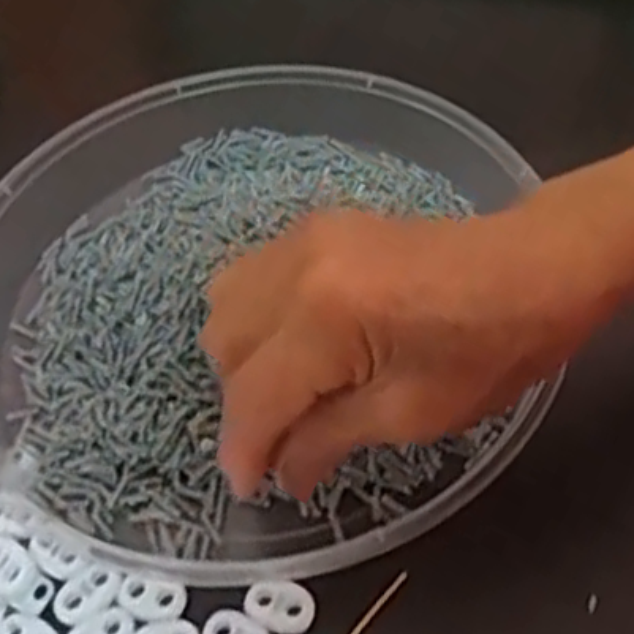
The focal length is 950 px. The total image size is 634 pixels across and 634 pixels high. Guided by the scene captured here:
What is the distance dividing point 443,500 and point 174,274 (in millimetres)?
139

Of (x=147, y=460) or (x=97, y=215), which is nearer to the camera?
(x=147, y=460)

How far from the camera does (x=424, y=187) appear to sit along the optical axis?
0.422 metres

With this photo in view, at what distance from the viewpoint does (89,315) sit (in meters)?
0.388

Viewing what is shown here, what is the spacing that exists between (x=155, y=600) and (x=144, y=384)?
7.6cm

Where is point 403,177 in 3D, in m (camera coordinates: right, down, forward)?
(0.040, -0.064, 0.428)

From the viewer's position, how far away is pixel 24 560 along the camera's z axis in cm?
33.6

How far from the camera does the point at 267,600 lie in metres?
0.320

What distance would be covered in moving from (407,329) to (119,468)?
14.5 cm

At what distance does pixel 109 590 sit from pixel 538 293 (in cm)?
17.4

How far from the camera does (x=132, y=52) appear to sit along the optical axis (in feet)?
1.888

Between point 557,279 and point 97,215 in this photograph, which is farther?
point 97,215

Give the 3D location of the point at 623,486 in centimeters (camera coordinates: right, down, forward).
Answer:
(13.1, 7.1, 40.8)

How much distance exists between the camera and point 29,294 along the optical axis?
406 mm

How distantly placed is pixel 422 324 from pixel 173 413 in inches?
5.25

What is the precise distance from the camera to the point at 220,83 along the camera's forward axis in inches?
16.92

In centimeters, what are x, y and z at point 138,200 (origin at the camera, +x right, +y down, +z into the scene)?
(-8.1, -5.4, 43.2)

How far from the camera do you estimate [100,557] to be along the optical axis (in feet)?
1.102

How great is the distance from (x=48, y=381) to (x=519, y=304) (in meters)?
0.198

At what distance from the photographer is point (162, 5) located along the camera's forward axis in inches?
22.58

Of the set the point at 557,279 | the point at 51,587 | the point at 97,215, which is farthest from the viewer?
the point at 97,215

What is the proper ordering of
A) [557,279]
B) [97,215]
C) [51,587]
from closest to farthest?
[557,279]
[51,587]
[97,215]
